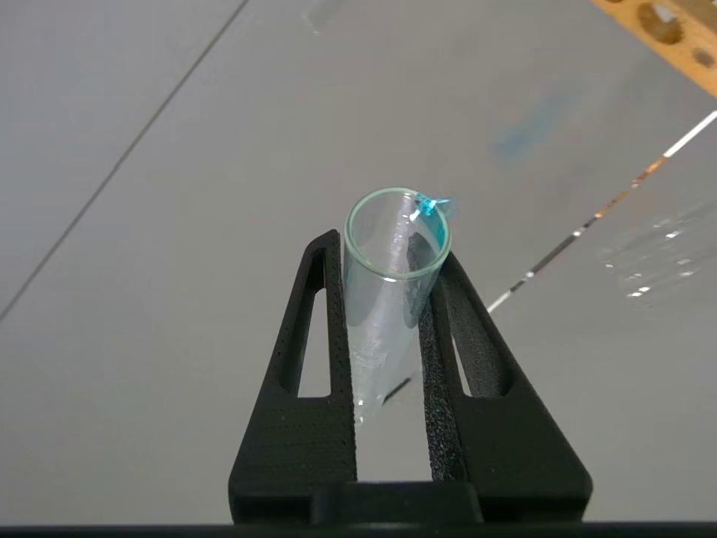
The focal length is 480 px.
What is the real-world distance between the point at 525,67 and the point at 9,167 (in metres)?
0.605

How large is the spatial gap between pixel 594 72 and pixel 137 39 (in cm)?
46.6

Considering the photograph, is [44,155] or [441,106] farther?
[44,155]

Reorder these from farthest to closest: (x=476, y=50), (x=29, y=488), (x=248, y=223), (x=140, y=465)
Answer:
1. (x=29, y=488)
2. (x=140, y=465)
3. (x=248, y=223)
4. (x=476, y=50)

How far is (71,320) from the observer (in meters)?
0.559

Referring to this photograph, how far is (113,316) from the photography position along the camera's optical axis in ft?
1.778

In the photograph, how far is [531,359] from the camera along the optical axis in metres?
0.421

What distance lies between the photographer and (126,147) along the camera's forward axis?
53.2cm

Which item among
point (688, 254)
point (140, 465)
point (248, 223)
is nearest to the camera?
point (688, 254)

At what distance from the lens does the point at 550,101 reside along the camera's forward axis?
410mm

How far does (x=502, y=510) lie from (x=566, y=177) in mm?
390

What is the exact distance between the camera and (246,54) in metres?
0.489

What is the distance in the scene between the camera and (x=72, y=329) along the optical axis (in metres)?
0.558

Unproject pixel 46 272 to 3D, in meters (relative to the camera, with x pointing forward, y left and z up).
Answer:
(0.567, 0.380, -0.004)

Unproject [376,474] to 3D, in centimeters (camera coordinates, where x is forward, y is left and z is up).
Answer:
(46.6, -1.7, -19.9)

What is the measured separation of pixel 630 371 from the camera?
39.9 cm

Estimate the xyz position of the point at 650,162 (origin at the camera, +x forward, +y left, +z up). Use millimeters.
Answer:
(390, -232, 85)

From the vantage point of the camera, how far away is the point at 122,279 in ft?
1.765

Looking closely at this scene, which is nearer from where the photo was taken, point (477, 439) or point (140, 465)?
point (477, 439)

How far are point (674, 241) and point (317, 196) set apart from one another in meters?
0.305

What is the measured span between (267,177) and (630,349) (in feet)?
1.187

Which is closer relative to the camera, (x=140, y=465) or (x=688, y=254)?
(x=688, y=254)

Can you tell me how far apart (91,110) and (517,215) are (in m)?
0.483
